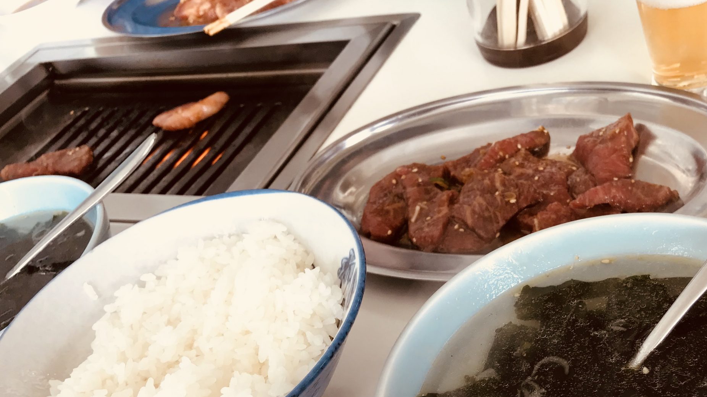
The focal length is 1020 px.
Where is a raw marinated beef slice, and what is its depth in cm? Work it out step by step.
Position in the image: (627, 196)
Edges: (570, 204), (677, 195)
Apparent span = sqrt((677 - 570)**2 + (204 - 195)**2) = 107 px
Real span ~ 4.7 cm
Distance = focal length * real span / apparent span = 1020 * 4.7 / 107 = 44.8 cm
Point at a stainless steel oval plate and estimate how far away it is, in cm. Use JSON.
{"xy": [566, 110], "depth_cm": 52.8}
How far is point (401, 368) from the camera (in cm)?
35.9
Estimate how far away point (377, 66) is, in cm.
62.0
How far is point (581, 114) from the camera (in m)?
0.52
